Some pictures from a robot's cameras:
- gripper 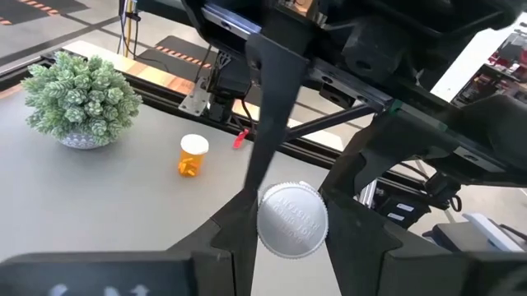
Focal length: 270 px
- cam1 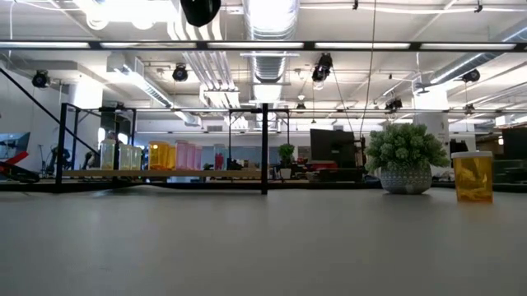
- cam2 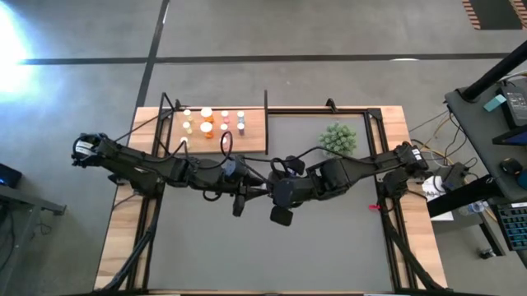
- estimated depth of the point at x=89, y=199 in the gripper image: 37.3 cm
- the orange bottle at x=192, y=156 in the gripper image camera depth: 44.3 cm
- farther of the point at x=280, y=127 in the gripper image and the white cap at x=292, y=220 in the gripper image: The point at x=280, y=127 in the gripper image
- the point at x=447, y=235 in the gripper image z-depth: 123.1 cm
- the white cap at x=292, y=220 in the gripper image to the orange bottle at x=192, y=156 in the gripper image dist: 37.3 cm
